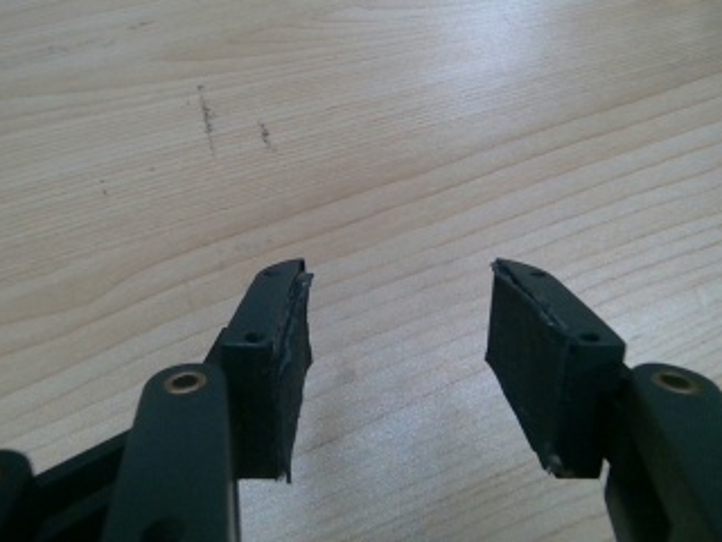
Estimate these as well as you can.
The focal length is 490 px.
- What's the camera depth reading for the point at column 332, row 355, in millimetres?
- 146 mm.
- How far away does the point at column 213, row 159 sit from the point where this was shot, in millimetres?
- 187 mm.
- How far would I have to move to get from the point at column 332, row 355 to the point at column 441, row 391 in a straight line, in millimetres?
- 33 mm.
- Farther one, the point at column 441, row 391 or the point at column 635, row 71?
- The point at column 635, row 71.
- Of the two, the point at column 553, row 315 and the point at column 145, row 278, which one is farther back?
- The point at column 145, row 278.
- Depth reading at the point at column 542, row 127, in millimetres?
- 189 mm.
